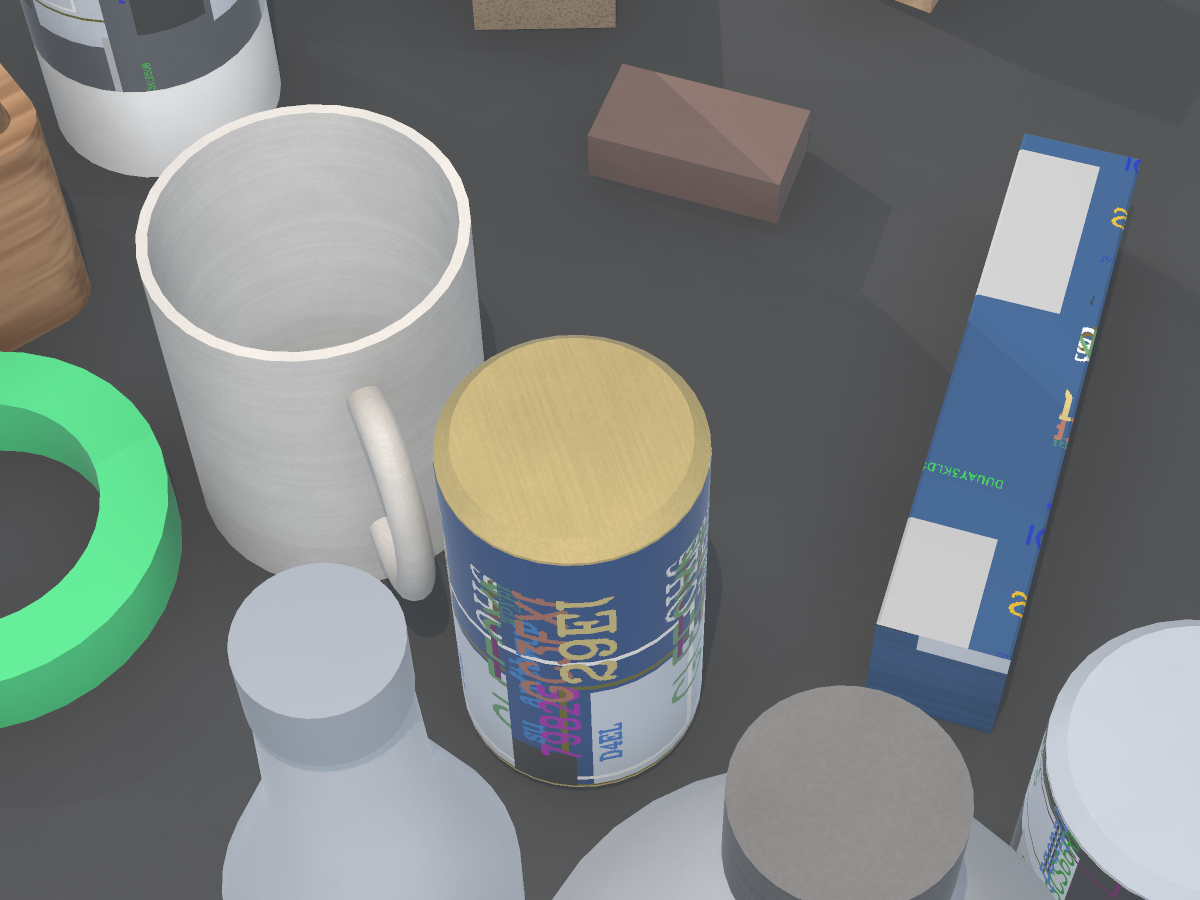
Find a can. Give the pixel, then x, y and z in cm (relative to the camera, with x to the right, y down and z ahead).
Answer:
(576, 554), at (-0.5, 2.4, 52.2)

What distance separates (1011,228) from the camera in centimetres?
67.5

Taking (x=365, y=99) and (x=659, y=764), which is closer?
(x=659, y=764)

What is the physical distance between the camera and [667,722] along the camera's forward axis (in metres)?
0.605

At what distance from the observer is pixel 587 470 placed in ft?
1.745

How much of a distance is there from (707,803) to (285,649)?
0.295 feet

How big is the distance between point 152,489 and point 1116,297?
30.1 centimetres

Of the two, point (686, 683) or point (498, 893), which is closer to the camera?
point (498, 893)

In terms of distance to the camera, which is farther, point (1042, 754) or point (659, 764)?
point (659, 764)

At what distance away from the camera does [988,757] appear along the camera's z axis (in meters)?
0.624

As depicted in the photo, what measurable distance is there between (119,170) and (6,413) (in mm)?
114

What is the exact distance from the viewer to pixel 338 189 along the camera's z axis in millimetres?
643

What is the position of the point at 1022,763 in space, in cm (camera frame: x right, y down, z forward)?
(11.5, 8.5, 62.2)

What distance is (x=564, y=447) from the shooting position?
0.536 metres

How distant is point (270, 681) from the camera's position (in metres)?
0.377

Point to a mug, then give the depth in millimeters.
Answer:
(309, 276), 673 millimeters

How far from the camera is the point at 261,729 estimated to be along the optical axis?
1.260ft

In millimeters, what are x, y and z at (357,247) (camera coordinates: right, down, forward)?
(-70, -59, 664)

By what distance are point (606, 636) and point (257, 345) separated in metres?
0.187
